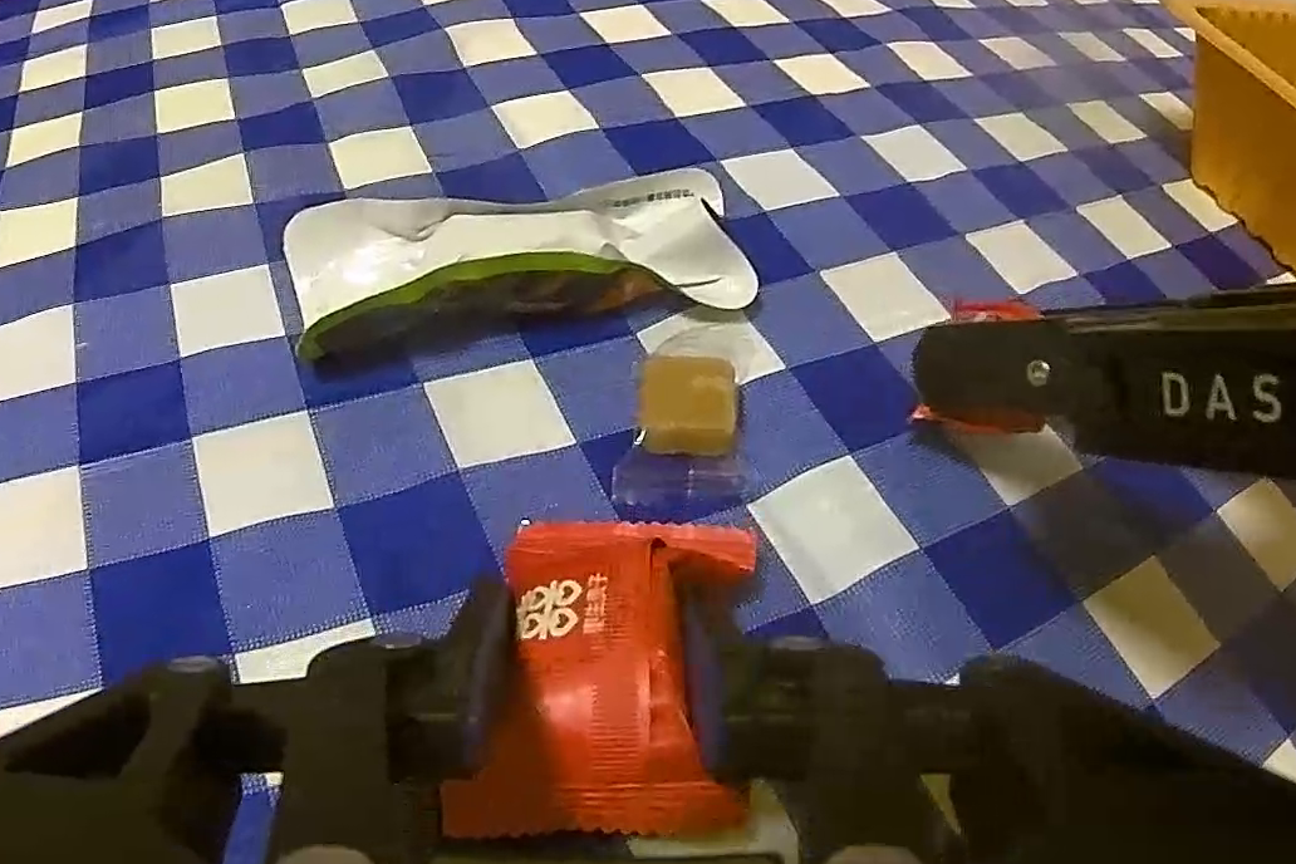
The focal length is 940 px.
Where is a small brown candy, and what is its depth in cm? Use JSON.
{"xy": [683, 392], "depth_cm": 20.3}
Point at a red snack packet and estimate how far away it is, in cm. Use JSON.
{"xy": [593, 739], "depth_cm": 12.6}
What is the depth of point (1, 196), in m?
0.251
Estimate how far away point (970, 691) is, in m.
0.089
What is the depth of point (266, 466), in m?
0.192
